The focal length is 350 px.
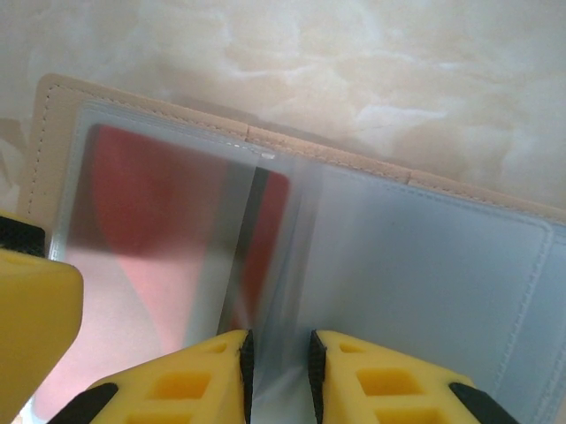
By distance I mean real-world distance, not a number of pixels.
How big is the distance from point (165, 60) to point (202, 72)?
0.037 feet

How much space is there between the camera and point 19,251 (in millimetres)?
91

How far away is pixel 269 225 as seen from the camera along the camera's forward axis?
0.089 m

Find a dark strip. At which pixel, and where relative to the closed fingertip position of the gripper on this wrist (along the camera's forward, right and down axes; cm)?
[256, 212], offset (-0.4, -0.7, -3.6)

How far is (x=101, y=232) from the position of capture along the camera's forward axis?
0.315 feet

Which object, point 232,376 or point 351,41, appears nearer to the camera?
point 232,376

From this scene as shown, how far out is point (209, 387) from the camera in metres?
0.062

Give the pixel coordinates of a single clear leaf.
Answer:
(264, 291)

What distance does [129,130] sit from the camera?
3.79 inches

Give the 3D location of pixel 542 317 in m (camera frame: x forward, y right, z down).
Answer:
(0.082, 0.062, 0.024)

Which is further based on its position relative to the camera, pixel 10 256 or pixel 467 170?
pixel 467 170

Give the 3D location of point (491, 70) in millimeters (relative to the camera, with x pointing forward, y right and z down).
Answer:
(85, 52, -36)

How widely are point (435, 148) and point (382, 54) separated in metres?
0.028

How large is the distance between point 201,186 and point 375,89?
0.052 meters

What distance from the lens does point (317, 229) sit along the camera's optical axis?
8.8cm

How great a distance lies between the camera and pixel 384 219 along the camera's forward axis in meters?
0.086

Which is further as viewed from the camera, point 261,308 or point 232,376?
point 261,308

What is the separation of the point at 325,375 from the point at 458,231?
0.046m

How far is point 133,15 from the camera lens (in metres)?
0.098
